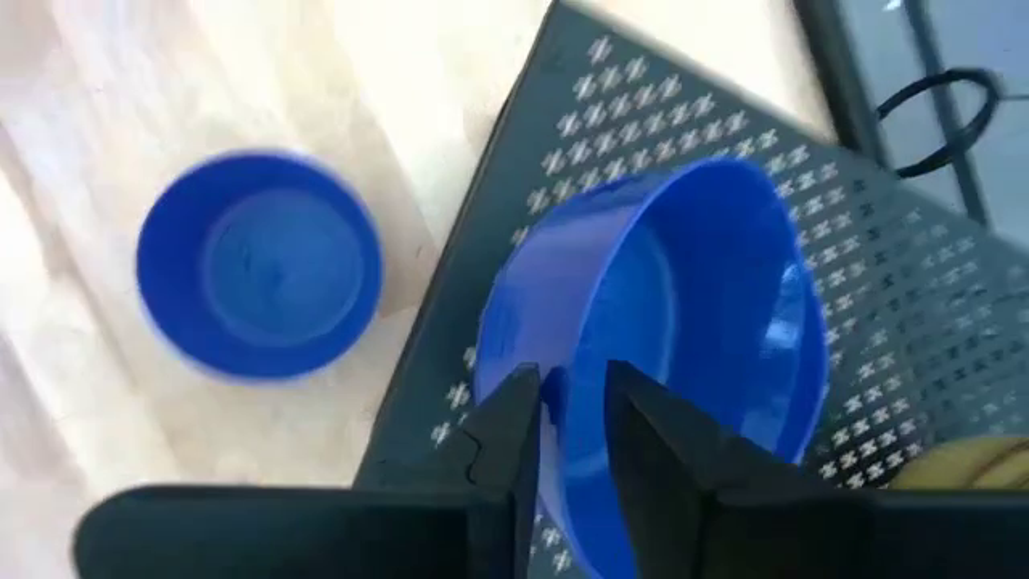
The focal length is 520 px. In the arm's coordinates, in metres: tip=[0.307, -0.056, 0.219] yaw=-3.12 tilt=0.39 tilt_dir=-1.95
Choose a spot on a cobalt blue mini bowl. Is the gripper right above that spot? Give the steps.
Cobalt blue mini bowl: at (660, 306)
Spot straight below the gripper: (477, 321)
Error right in the image ≈ 0.046 m
Error up in the image ≈ 0.015 m
Image right, in the arm's axes = (cos(yaw), sin(yaw)) = (cos(-3.12), sin(-3.12)) = (-1.000, -0.022)
Image up, in the arm's axes = (-sin(yaw), cos(yaw)) = (0.022, -1.000)
Move = error right · image right + error up · image up = 0.046 · (-1.000, -0.022) + 0.015 · (0.022, -1.000) = (-0.046, -0.016) m
Target = tip + move = (0.307, -0.056) + (-0.046, -0.016) = (0.261, -0.072) m
Length of the move = √((-0.046)² + (-0.016)²) = 0.049 m
Lined up (within 0.02 m)? 0.049 ≥ 0.02, so no
